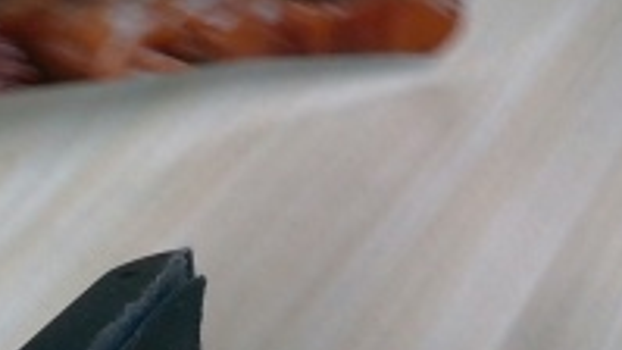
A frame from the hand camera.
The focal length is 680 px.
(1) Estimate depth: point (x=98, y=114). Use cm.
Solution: 19.2 cm
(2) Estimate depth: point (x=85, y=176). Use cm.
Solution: 18.0 cm
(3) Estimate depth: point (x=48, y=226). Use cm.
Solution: 17.3 cm
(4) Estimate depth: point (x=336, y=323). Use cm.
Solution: 15.3 cm
